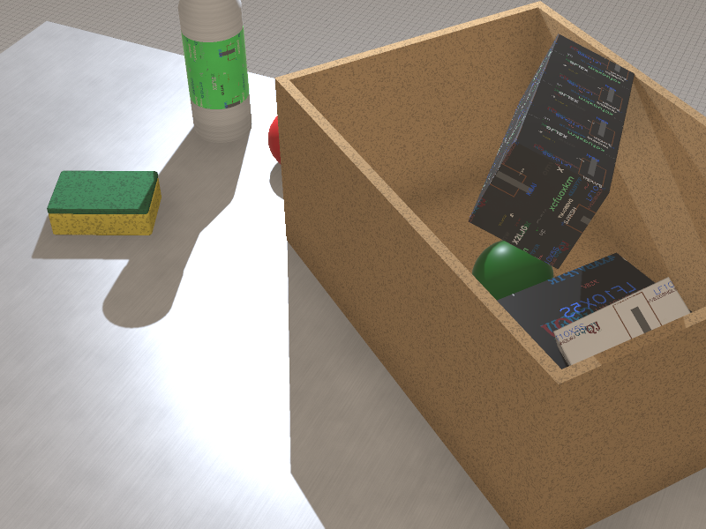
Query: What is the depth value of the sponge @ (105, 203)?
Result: 97.8cm.
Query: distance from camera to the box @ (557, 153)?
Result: 70.7cm.
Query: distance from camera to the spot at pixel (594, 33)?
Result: 272.2cm.
